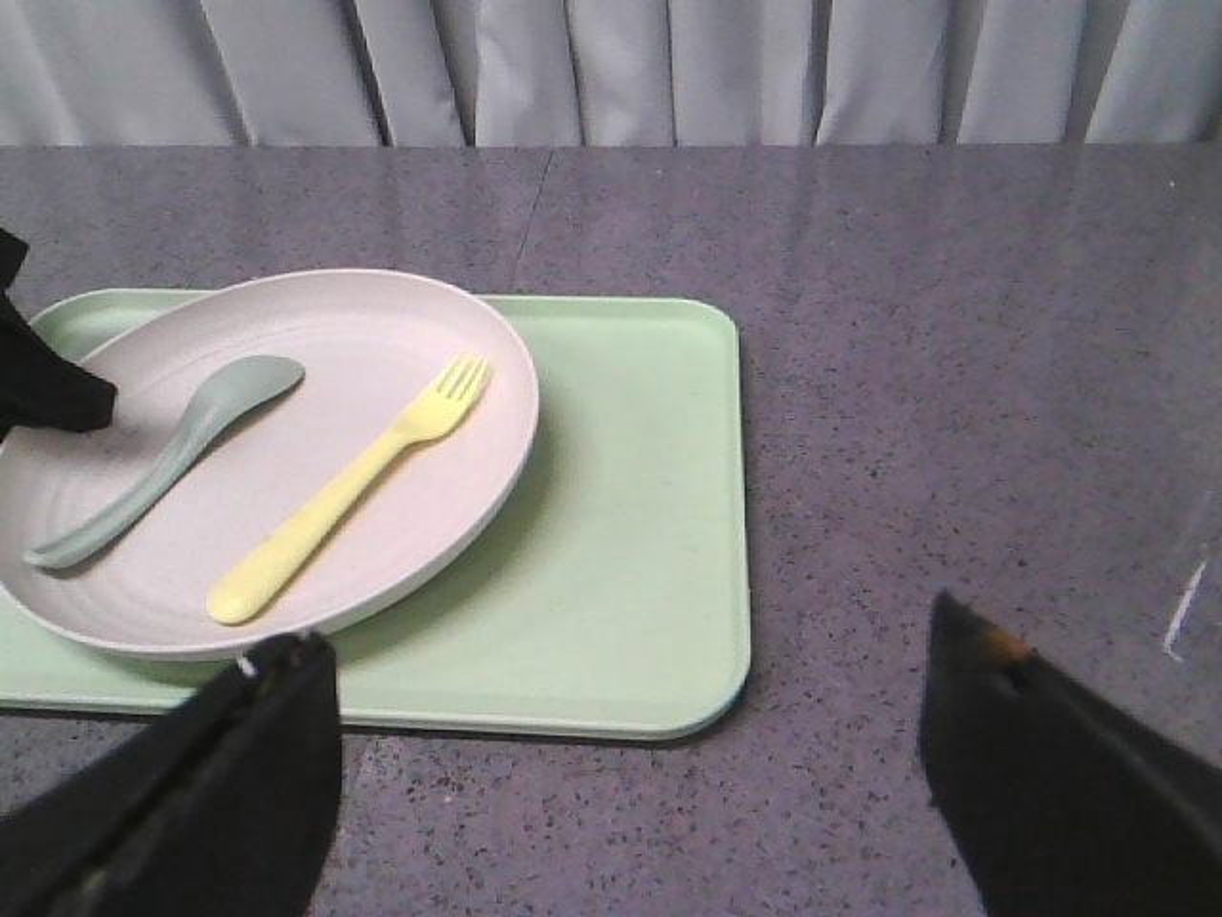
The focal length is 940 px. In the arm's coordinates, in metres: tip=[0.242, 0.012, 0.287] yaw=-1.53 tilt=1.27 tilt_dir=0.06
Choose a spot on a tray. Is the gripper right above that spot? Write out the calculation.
Tray: at (631, 574)
Spot straight below the gripper: below the picture
Offset right in the picture ~ -0.006 m
Offset up in the picture ~ 0.184 m
Picture right, in the arm's axes = (cos(yaw), sin(yaw)) = (cos(-1.53), sin(-1.53)) = (0.041, -0.999)
Picture up, in the arm's axes = (-sin(yaw), cos(yaw)) = (0.999, 0.041)
Move = offset right * picture right + offset up * picture up = -0.006 * (0.041, -0.999) + 0.184 * (0.999, 0.041) = (0.184, 0.014) m
Goal = tip + move = (0.242, 0.012) + (0.184, 0.014) = (0.426, 0.026) m
Distance to move = sqrt(0.184**2 + 0.014**2) = 0.185 m
Lined up (within 0.02 m)? 0.185 >= 0.02, so no
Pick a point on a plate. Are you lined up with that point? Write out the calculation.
Plate: at (361, 381)
Spot straight below the gripper: below the picture
Offset right in the picture ~ -0.136 m
Offset up in the picture ~ 0.313 m
Picture right, in the arm's axes = (cos(yaw), sin(yaw)) = (cos(-1.53), sin(-1.53)) = (0.041, -0.999)
Picture up, in the arm's axes = (-sin(yaw), cos(yaw)) = (0.999, 0.041)
Move = offset right * picture right + offset up * picture up = -0.136 * (0.041, -0.999) + 0.313 * (0.999, 0.041) = (0.307, 0.149) m
Goal = tip + move = (0.242, 0.012) + (0.307, 0.149) = (0.549, 0.161) m
Distance to move = sqrt(0.307**2 + 0.149**2) = 0.341 m
Lined up (within 0.02 m)? 0.341 >= 0.02, so no
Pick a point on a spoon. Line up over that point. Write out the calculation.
Spoon: at (163, 459)
Spot straight below the gripper: below the picture
Offset right in the picture ~ -0.213 m
Offset up in the picture ~ 0.255 m
Picture right, in the arm's axes = (cos(yaw), sin(yaw)) = (cos(-1.53), sin(-1.53)) = (0.041, -0.999)
Picture up, in the arm's axes = (-sin(yaw), cos(yaw)) = (0.999, 0.041)
Move = offset right * picture right + offset up * picture up = -0.213 * (0.041, -0.999) + 0.255 * (0.999, 0.041) = (0.246, 0.223) m
Goal = tip + move = (0.242, 0.012) + (0.246, 0.223) = (0.488, 0.235) m
Distance to move = sqrt(0.246**2 + 0.223**2) = 0.332 m
Lined up before the move (within 0.02 m)? 0.332 >= 0.02, so no
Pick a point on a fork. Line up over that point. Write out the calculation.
Fork: at (342, 493)
Spot straight below the gripper: below the picture
Offset right in the picture ~ -0.128 m
Offset up in the picture ~ 0.229 m
Picture right, in the arm's axes = (cos(yaw), sin(yaw)) = (cos(-1.53), sin(-1.53)) = (0.041, -0.999)
Picture up, in the arm's axes = (-sin(yaw), cos(yaw)) = (0.999, 0.041)
Move = offset right * picture right + offset up * picture up = -0.128 * (0.041, -0.999) + 0.229 * (0.999, 0.041) = (0.224, 0.137) m
Goal = tip + move = (0.242, 0.012) + (0.224, 0.137) = (0.466, 0.149) m
Distance to move = sqrt(0.224**2 + 0.137**2) = 0.263 m
Lined up before the move (within 0.02 m)? 0.263 >= 0.02, so no
